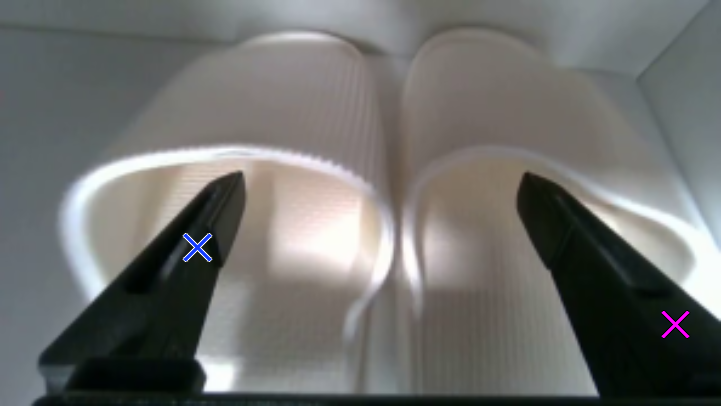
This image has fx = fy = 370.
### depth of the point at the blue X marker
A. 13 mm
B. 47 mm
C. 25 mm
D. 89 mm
D

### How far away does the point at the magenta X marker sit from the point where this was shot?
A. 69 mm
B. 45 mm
A

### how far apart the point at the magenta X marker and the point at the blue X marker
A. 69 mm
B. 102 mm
B

